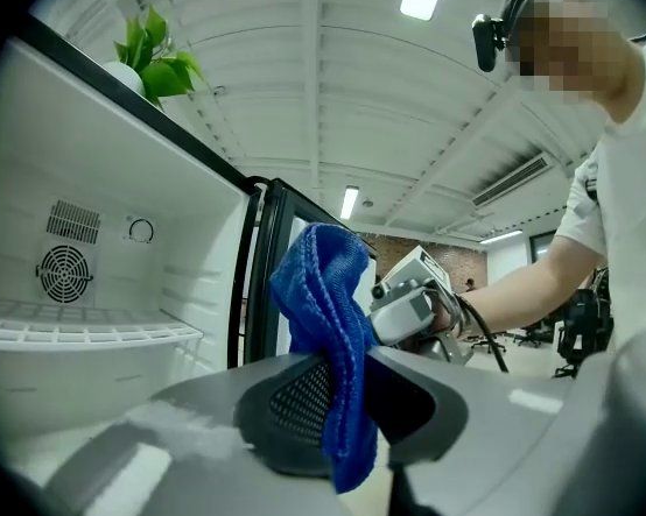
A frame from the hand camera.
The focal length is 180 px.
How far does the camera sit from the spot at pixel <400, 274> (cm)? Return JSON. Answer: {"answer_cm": 19.5}
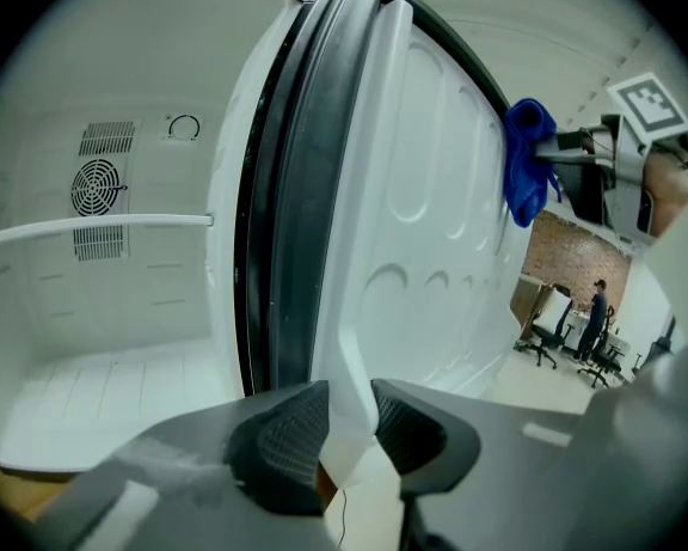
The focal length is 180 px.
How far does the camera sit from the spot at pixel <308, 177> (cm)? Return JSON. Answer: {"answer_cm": 6.9}
